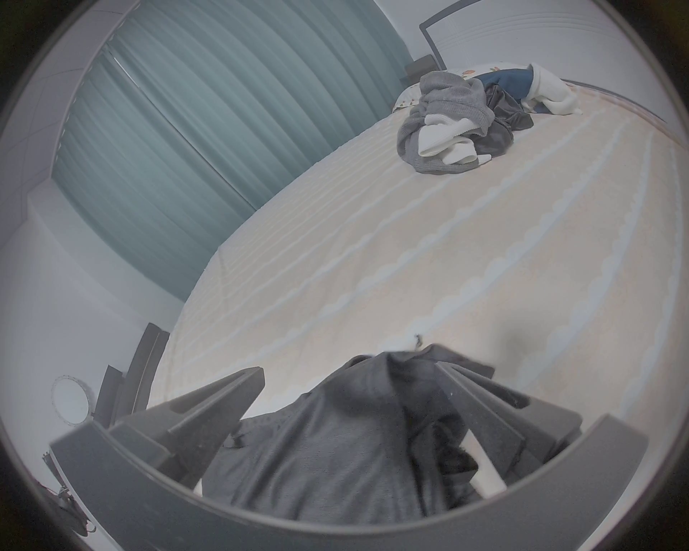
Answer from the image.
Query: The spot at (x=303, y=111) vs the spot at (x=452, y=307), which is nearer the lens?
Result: The spot at (x=452, y=307).
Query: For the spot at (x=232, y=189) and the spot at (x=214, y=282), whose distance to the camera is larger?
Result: The spot at (x=232, y=189).
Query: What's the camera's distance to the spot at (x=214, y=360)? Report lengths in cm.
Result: 30.7 cm.
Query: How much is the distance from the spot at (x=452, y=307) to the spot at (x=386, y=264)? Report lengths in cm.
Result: 9.1 cm.
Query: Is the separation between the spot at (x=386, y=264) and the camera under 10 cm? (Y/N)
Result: N.
